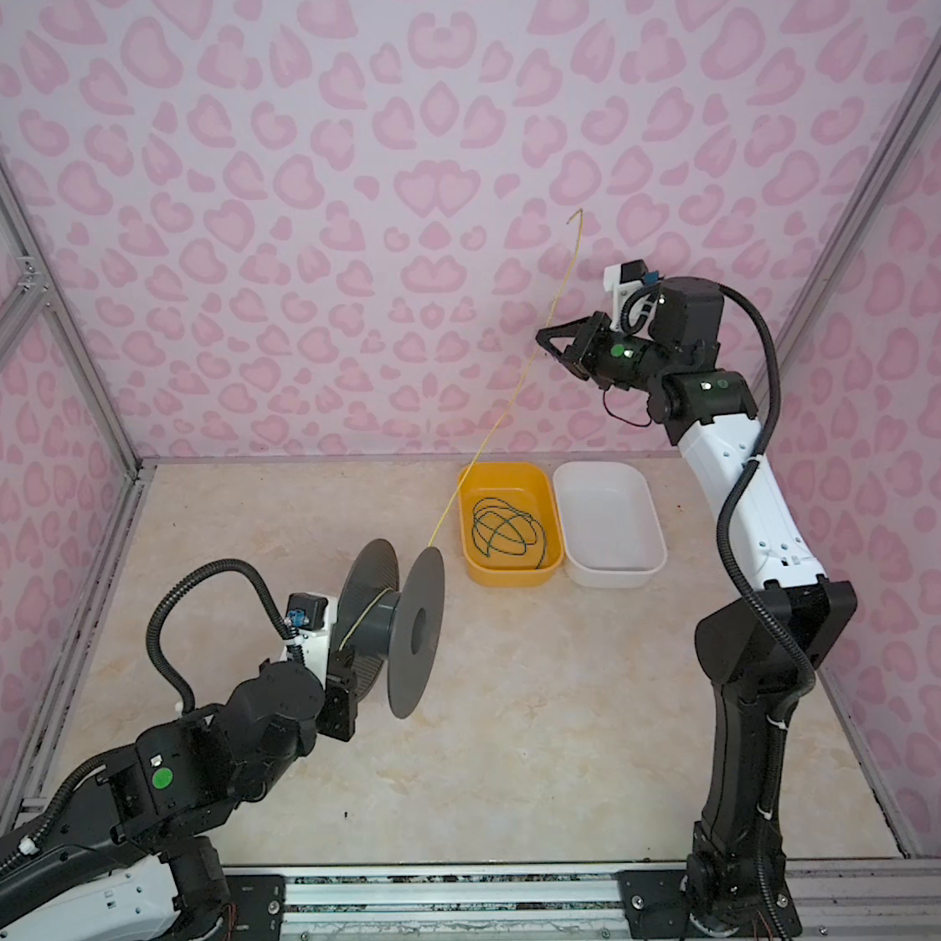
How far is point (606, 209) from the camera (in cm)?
91.0
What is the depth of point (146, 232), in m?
0.923
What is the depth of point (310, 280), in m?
0.989
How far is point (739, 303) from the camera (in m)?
0.725
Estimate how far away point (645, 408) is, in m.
1.181
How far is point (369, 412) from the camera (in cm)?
118.9
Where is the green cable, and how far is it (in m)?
(501, 526), 1.108 m
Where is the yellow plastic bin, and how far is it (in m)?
(511, 532), 1.118 m
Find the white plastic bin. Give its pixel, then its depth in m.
(604, 506), 1.186 m
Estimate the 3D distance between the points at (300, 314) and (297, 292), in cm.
3.7
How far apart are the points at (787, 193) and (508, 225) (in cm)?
39.2
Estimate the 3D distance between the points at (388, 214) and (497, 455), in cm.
50.6
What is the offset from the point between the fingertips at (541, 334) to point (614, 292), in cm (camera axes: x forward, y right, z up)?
-7.4, 7.0, 2.9
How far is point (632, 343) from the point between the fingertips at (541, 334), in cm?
13.7
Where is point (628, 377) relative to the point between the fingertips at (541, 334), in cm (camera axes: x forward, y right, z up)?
-10.1, 7.8, -7.9
